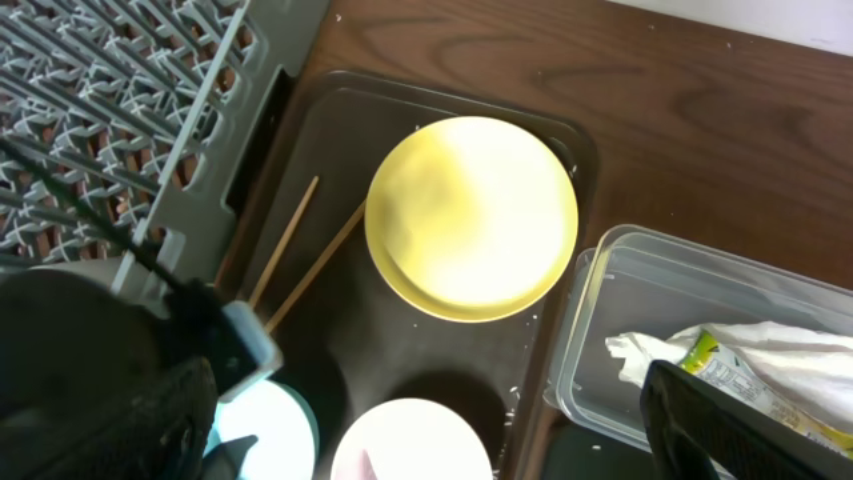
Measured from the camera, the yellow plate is 39.8 cm away.
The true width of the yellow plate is 18.5 cm.
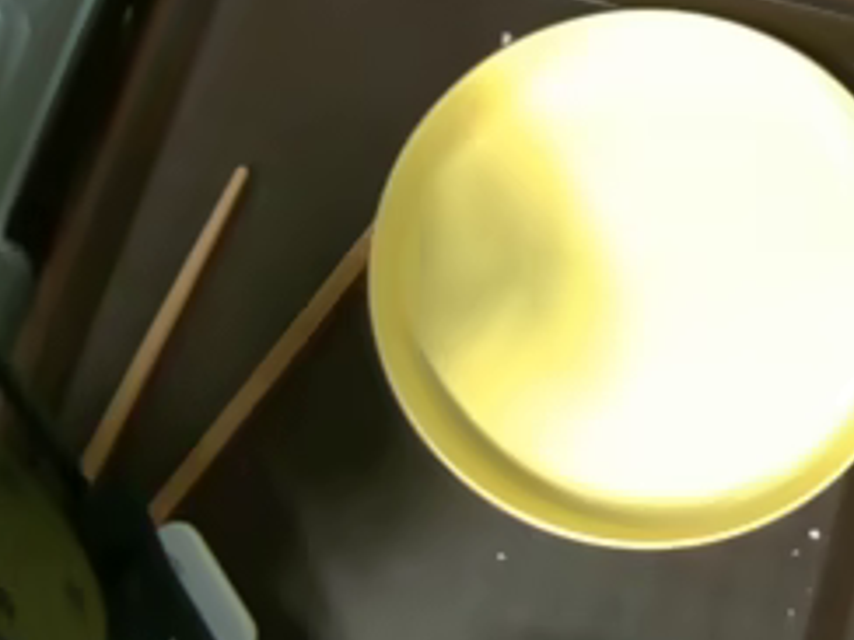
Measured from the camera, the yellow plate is 39.9 cm away.
